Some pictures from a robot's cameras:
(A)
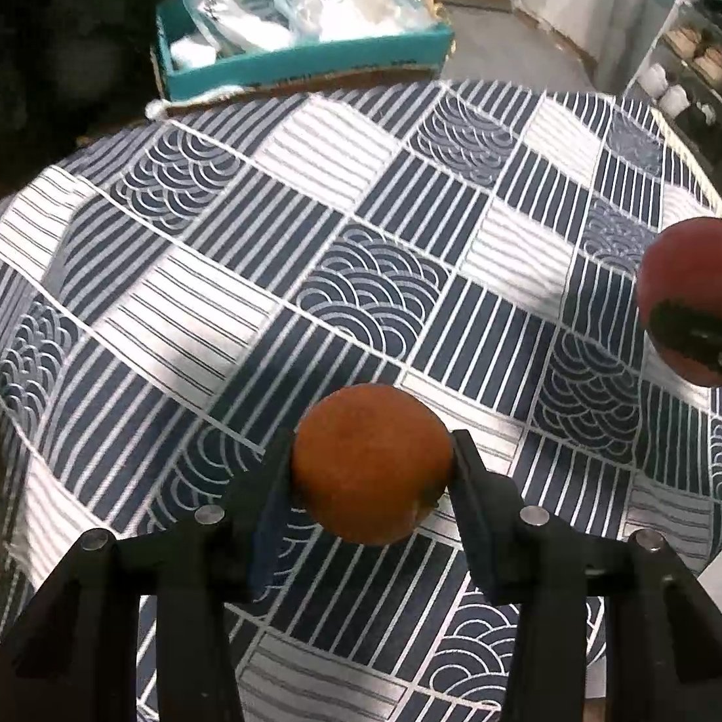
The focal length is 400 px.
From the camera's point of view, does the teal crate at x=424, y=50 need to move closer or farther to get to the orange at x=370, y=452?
closer
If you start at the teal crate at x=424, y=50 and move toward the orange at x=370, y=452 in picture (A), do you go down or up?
down
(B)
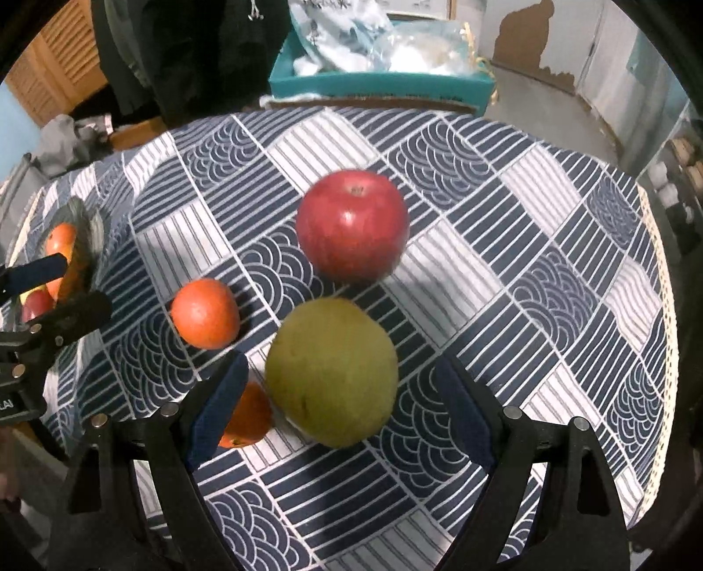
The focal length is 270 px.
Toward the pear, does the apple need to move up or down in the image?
down
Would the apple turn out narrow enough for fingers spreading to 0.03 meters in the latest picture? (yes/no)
no
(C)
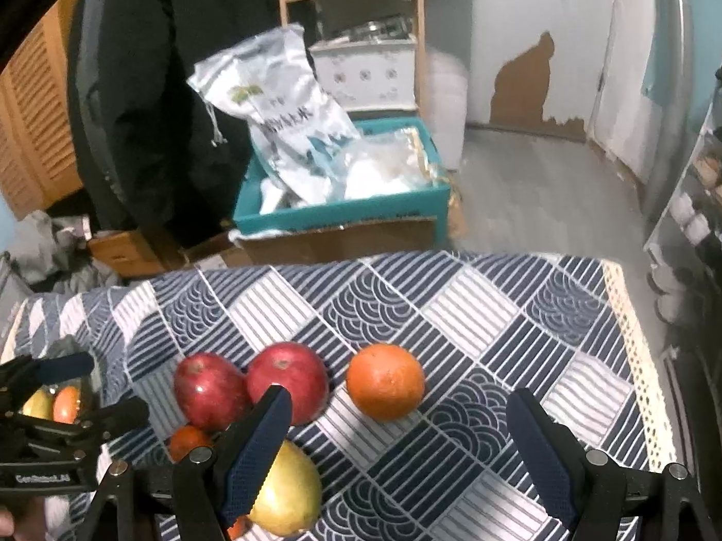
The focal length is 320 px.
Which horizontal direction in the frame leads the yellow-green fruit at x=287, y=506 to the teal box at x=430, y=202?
right
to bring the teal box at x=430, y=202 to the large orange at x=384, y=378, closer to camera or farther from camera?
closer
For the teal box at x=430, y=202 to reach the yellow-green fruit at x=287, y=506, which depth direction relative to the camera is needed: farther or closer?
closer
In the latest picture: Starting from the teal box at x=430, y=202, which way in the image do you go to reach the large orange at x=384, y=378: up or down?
down
